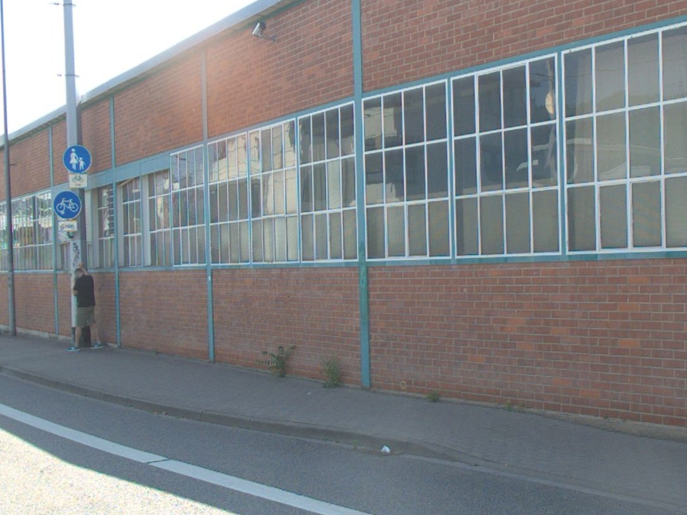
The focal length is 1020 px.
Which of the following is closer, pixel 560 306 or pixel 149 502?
pixel 149 502

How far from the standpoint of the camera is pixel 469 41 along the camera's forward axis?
1133cm

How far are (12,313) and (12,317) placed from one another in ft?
0.33

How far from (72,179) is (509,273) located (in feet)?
45.7

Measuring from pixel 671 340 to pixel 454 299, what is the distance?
2.92 metres

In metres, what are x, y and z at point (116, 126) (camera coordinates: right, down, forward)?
(-4.70, -2.59, 21.46)

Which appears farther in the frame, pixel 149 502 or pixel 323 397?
pixel 323 397

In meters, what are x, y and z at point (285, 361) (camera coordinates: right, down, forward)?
(-0.85, 1.45, 14.88)

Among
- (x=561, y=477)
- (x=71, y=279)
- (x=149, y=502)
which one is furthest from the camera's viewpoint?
(x=71, y=279)

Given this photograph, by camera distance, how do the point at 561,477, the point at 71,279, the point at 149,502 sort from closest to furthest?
the point at 149,502 < the point at 561,477 < the point at 71,279

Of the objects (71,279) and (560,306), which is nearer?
(560,306)

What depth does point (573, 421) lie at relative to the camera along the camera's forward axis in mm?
10106

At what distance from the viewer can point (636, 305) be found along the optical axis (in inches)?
378

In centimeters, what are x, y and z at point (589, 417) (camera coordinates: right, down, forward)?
(245, 152, 1006)

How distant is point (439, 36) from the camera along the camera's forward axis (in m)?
11.8

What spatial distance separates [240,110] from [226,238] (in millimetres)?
2045

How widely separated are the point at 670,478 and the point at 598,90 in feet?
12.5

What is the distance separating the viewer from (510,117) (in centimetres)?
1156

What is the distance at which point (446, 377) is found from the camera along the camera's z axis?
463 inches

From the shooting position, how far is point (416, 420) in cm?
1071

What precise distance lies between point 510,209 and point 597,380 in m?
2.34

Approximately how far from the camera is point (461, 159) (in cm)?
1155

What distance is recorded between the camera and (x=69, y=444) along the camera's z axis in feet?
35.0
